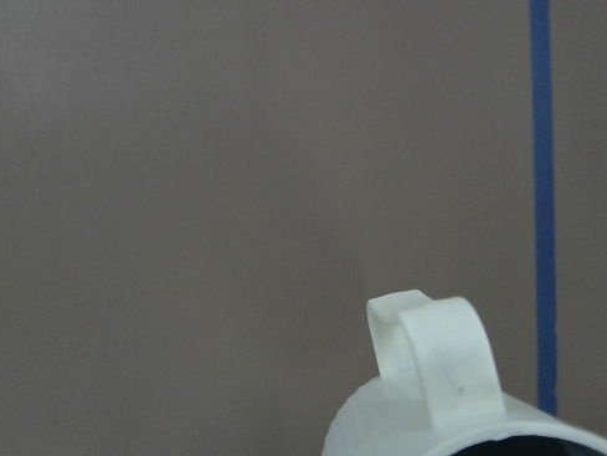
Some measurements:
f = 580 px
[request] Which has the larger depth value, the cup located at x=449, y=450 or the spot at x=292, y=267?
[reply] the spot at x=292, y=267
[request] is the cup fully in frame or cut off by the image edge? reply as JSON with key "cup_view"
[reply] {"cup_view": "cut off"}
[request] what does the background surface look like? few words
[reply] plain grey-brown surface with a blue stripe
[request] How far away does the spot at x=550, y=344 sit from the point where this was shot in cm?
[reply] approx. 30.2 cm
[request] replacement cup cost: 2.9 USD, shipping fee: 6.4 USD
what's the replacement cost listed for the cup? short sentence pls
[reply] The replacement cup costs 2.9 USD.
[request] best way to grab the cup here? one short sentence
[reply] Grip it by the handle, which is exposed and clear of other objects.
